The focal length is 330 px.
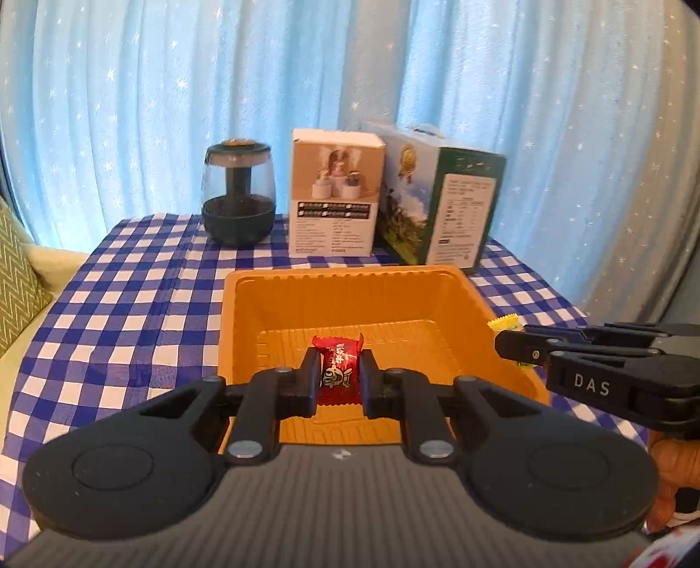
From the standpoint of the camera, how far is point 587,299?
1.00 metres

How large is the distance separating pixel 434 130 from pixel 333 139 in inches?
6.65

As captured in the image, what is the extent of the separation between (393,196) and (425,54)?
416mm

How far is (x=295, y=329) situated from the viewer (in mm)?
364

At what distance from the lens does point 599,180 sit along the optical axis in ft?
2.26

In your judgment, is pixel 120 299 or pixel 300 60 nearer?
pixel 120 299

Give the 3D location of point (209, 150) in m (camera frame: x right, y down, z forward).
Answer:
(-0.204, -0.194, 0.450)

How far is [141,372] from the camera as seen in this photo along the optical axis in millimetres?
282

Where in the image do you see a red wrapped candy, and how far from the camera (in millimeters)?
[339,369], 135 millimeters

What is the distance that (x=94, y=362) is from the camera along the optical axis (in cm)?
27.4

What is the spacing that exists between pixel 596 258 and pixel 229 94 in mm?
1230

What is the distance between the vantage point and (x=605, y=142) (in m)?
0.62

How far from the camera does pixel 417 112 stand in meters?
0.71

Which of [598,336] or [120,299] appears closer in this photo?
[598,336]

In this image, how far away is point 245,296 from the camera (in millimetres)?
330

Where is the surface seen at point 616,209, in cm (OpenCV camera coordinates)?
(91.6, -22.5, 78.1)

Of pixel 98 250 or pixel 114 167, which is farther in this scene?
pixel 114 167

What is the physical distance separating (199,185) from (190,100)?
22.6cm
